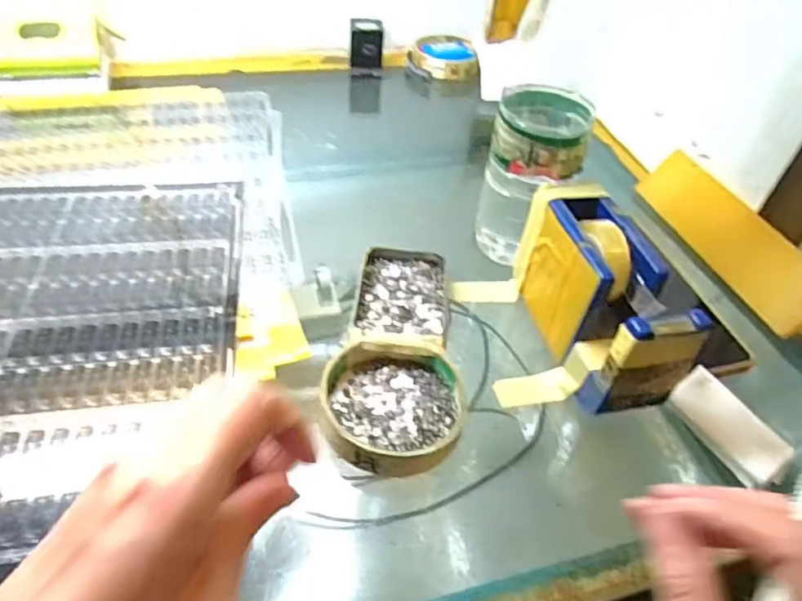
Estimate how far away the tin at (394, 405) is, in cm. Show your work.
Endpoints: (320, 409), (463, 409)
True size ≈ 8.1 cm
Size in pixels = 463 − 320 = 143 px
Focal length ≈ 570 px
Depth = focal length × true size / size in pixels = 570 × 8.1 / 143 = 32.3 cm
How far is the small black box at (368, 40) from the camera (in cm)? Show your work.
Endpoints: (367, 18), (366, 69)
True size ≈ 5.9 cm
Size in pixels = √((367 − 366)² + (69 − 18)²) = 51 px
Depth = focal length × true size / size in pixels = 570 × 5.9 / 51 = 65.9 cm
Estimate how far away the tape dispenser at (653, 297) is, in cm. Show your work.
Endpoints: (561, 197), (716, 375)
True size ≈ 14.4 cm
Size in pixels = √((716 − 561)² + (375 − 197)²) = 236 px
Depth = focal length × true size / size in pixels = 570 × 14.4 / 236 = 34.8 cm
